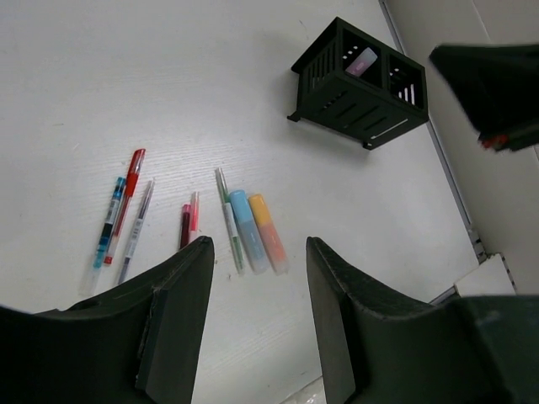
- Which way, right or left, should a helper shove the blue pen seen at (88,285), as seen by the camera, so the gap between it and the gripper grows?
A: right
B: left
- B: left
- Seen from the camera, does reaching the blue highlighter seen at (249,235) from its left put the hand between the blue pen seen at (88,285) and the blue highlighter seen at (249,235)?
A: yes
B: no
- A: yes
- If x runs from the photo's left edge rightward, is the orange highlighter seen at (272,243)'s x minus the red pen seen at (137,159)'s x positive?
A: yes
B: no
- A: yes
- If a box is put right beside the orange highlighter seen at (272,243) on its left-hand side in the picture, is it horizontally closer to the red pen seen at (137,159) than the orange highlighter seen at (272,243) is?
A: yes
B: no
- A: yes
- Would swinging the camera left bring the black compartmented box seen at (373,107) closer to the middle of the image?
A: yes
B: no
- B: no
